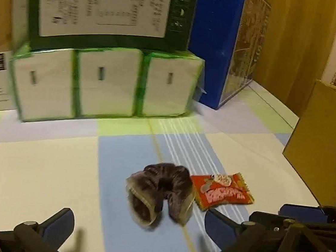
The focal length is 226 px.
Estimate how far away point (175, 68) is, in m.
0.276
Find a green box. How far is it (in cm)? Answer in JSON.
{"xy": [113, 5], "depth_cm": 21.2}
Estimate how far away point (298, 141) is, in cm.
26.2
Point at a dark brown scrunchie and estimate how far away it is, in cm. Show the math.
Position in the image: (160, 196)
Endpoints: (127, 198), (193, 192)
Apparent span = √((193 - 127)² + (198 - 192)²) = 66 px
Actual span ≈ 5.7 cm
Depth = focal length × actual span / apparent span = 226 × 5.7 / 66 = 19.5 cm
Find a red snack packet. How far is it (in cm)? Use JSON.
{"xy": [221, 192], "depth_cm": 20.9}
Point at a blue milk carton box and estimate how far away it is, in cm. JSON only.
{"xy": [224, 41], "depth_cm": 29.7}
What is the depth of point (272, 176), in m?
0.256
